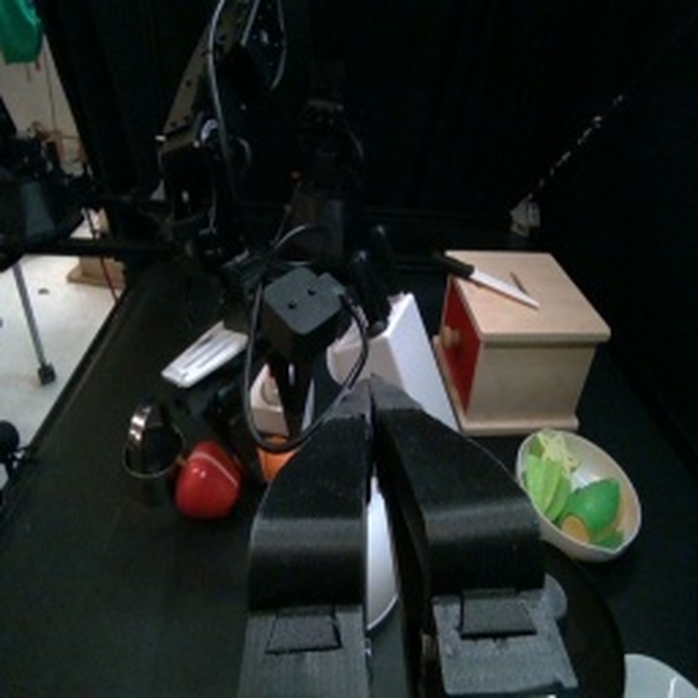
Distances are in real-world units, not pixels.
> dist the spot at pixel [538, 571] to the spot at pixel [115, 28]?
0.93 m
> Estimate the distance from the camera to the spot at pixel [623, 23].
0.66 m
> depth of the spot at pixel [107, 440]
0.47 m
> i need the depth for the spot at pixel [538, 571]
0.07 m
